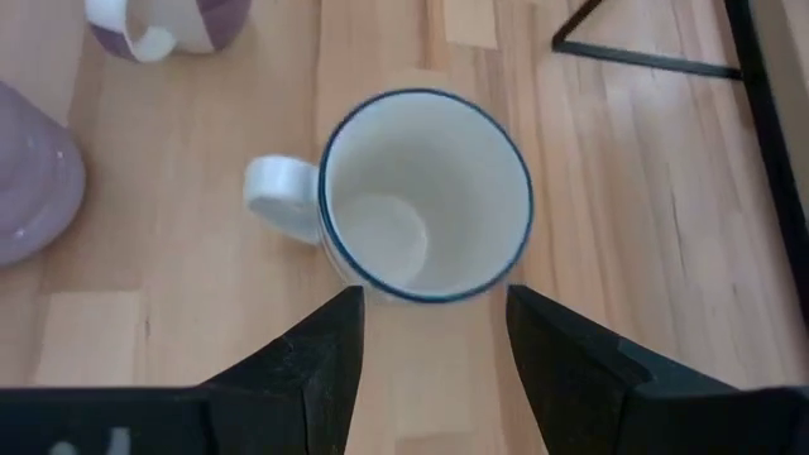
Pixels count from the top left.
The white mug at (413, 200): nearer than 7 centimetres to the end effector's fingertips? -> no
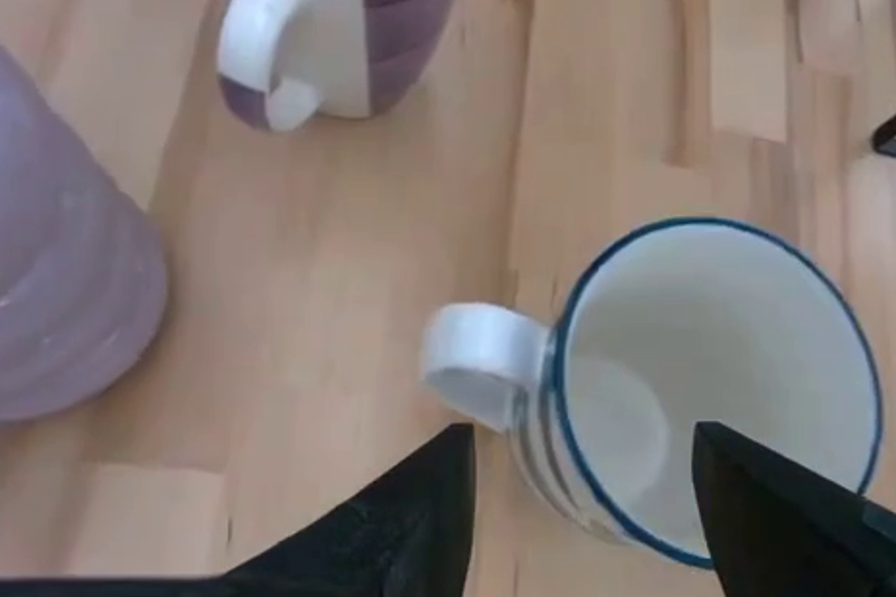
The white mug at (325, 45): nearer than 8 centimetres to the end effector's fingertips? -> no
